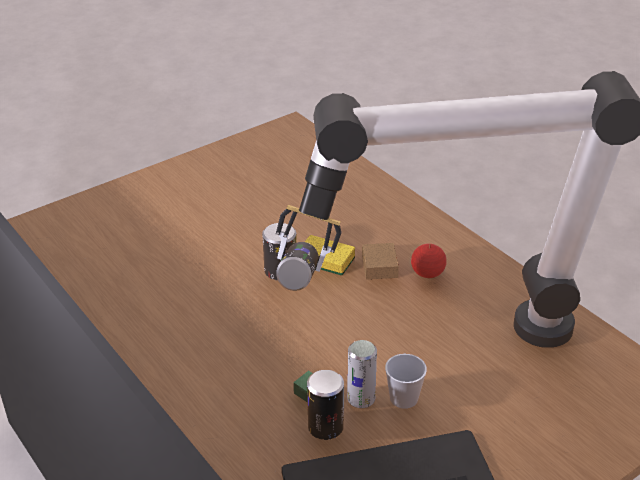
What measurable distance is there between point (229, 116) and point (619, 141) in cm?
250.6

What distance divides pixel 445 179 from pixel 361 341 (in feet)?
6.259

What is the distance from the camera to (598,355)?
6.325 ft

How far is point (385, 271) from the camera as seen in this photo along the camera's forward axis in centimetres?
211.3

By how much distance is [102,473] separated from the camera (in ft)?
6.142

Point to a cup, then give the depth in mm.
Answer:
[405,379], 1847 mm

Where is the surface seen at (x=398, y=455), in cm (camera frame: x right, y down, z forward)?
(14.0, 38.4, 171.4)

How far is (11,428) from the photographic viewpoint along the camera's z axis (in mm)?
2635

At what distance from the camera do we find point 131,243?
88.07 inches

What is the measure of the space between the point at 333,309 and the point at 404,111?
51.5cm

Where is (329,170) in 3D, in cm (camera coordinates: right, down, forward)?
(1.7, -12.7, 175.5)

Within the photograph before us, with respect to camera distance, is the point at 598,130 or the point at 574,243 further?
the point at 574,243

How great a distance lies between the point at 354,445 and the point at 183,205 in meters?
0.860

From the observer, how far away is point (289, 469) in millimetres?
1691

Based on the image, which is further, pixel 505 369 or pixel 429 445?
pixel 505 369

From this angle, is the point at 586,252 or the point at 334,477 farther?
the point at 586,252

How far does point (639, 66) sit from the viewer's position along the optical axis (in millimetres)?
4302

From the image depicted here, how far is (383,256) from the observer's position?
213.5 cm
